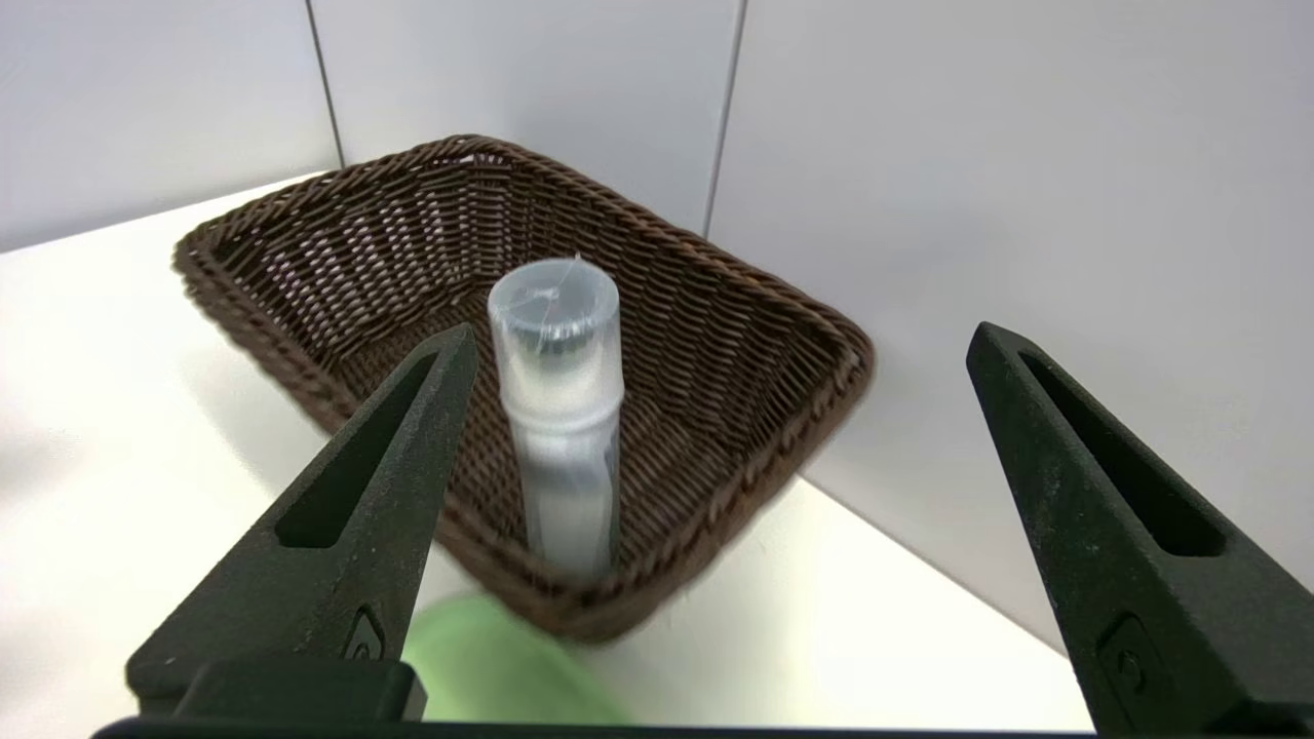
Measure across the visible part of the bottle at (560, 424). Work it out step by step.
True size: about 3.5 cm
Edges: (510, 430), (619, 418)
Size in the image = sqrt((619 - 510)^2 + (430 - 418)^2) = 110 px
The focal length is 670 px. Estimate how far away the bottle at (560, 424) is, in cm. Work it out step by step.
Depth = focal length * true size / size in the image = 670 * 3.5 / 110 = 21.3 cm
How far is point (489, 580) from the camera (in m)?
0.203
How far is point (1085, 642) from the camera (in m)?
0.083
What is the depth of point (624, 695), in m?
0.268
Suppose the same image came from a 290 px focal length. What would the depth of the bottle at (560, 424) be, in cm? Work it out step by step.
Depth = focal length * true size / size in the image = 290 * 3.5 / 110 = 9.2 cm
